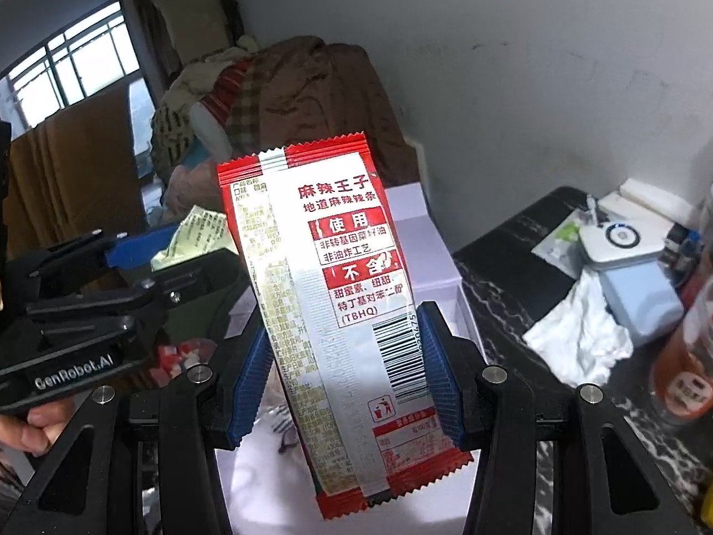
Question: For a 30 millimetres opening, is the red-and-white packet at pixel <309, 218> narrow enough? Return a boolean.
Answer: False

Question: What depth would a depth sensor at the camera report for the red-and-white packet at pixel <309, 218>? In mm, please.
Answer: ~116 millimetres

